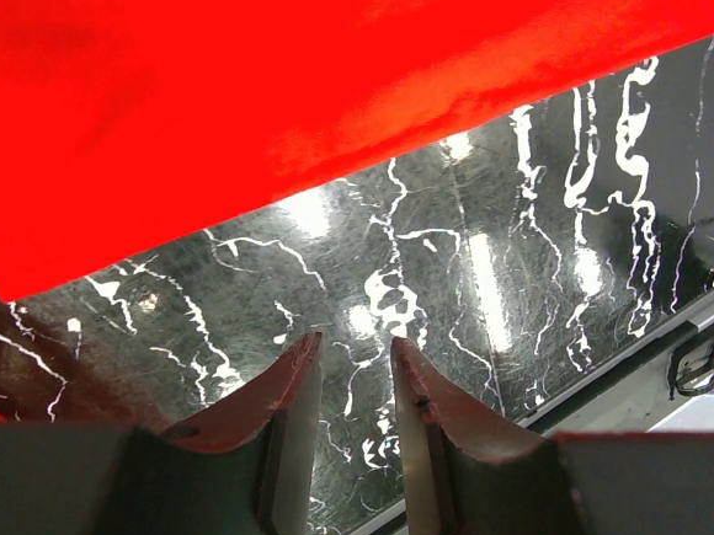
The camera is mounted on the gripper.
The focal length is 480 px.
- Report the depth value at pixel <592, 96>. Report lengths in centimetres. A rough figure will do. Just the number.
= 25
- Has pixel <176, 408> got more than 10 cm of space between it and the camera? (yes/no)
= Yes.
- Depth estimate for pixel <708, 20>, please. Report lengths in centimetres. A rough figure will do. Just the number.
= 25
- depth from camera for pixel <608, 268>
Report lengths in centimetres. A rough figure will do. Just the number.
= 33
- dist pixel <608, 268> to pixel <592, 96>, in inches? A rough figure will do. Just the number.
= 5
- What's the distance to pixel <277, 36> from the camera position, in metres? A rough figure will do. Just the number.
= 0.17
